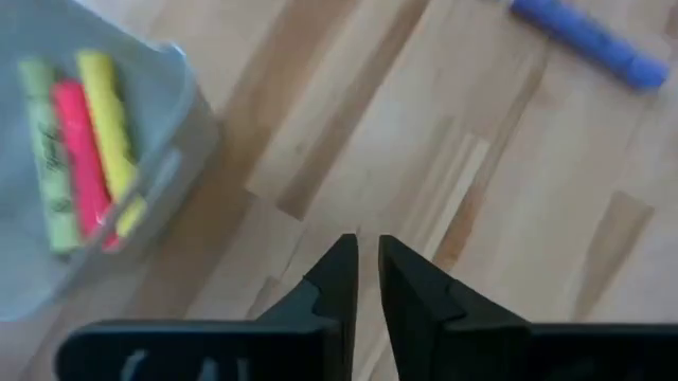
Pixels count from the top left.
Passing an item from the spot of the red marker at (92,197) to the spot of the purple marker at (552,15), which image direction does it move: right or left? -> right
If the purple marker at (552,15) were pushed directly away from the red marker at (92,197), would it move to the right or left in the image? -> right
Suppose a fan blew on the white bin at (50,28) from the side that faces the centre of the picture. Which way would it get pushed, left or right? -> left
